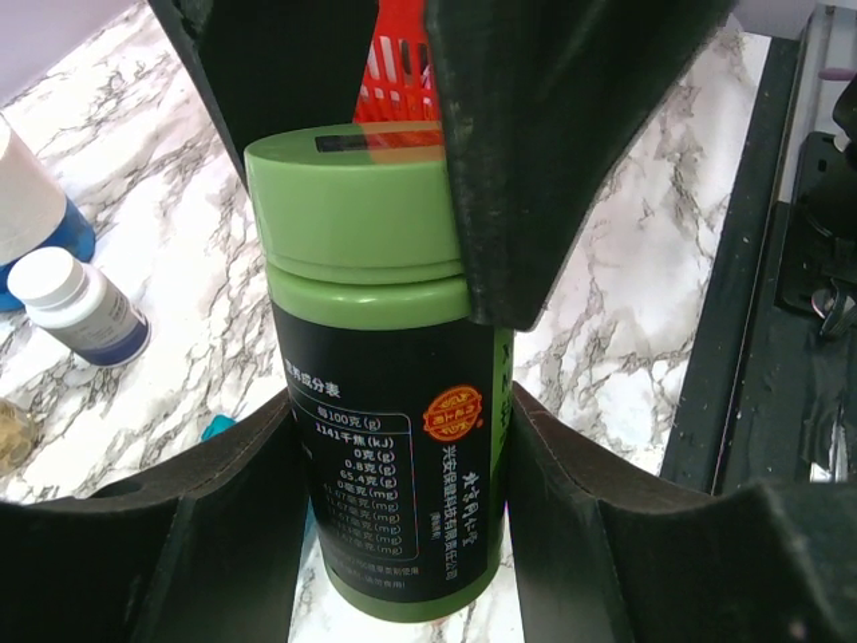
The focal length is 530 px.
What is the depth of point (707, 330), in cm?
37.9
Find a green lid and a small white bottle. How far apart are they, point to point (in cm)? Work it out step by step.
Green lid: pixel (355, 220), depth ≈ 7.7 cm
Small white bottle: pixel (81, 306), depth ≈ 32.9 cm
Difference across the image ≈ 21.1 cm
Depth difference = 32.9 − 7.7 = 25.2 cm
Straight-line distance = √(difference across the image² + depth difference²) = √(21.1² + 25.2²) = 32.9 cm
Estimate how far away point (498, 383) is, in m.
0.10
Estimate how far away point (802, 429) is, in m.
0.34
